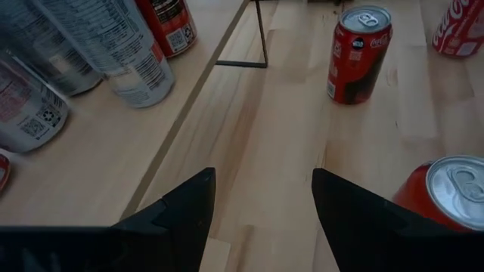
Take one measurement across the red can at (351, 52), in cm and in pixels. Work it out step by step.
Physical size ≈ 6.5 cm
Endpoints: (333, 46), (382, 62)
Size in pixels = √((382 - 333)² + (62 - 46)²) = 52 px
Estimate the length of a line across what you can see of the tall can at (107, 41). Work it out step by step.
Physical size ≈ 5.4 cm
Endpoints: (87, 60), (140, 13)
Size in pixels = √((140 - 87)² + (60 - 13)²) = 71 px
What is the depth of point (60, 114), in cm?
22.3
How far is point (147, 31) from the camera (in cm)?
19.5
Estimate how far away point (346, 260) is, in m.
0.079
